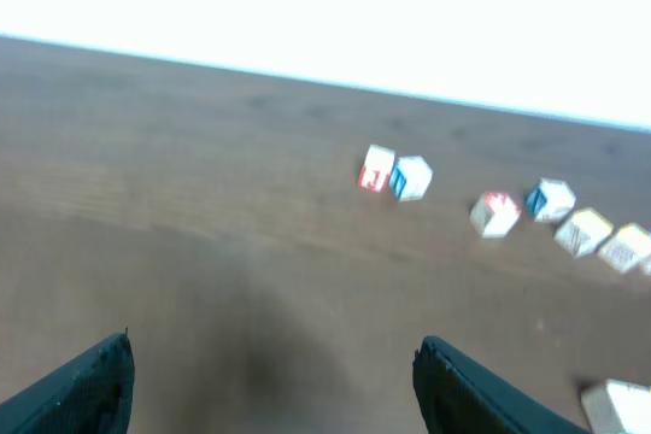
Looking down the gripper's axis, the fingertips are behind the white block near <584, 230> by 27.7 centimetres.
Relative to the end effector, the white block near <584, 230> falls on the right.
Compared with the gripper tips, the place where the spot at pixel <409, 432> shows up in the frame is lower.
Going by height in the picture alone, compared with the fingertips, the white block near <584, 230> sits higher.
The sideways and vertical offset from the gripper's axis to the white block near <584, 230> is 31.3 centimetres to the right and 11.3 centimetres down.
